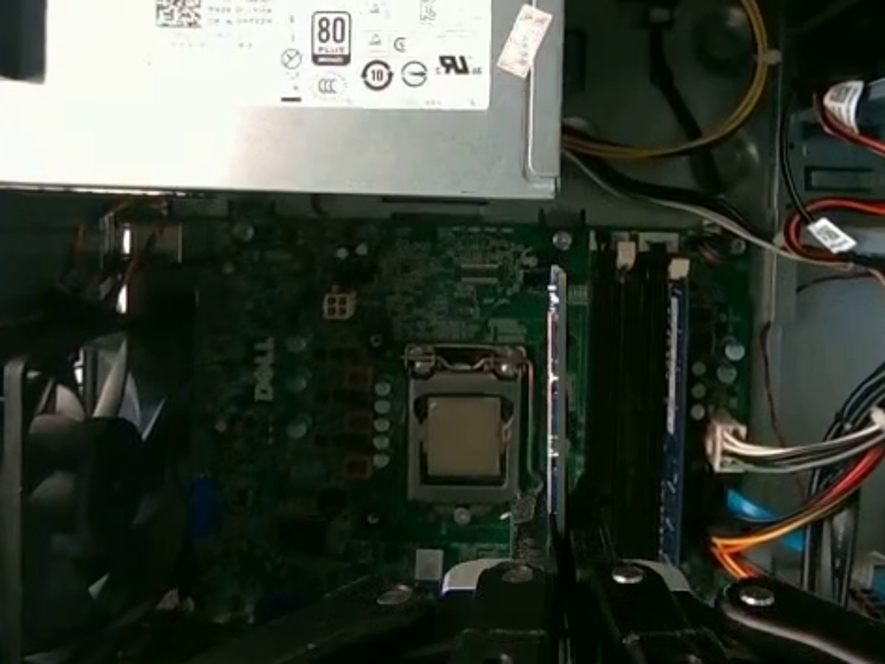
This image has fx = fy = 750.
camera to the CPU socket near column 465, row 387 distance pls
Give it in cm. 30.5 cm.
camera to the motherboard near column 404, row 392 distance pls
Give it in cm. 30.7 cm.
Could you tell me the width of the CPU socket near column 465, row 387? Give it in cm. 4.5 cm.
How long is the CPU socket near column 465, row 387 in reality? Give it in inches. 2.6 in.
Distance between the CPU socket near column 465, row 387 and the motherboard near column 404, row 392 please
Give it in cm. 2.6 cm.
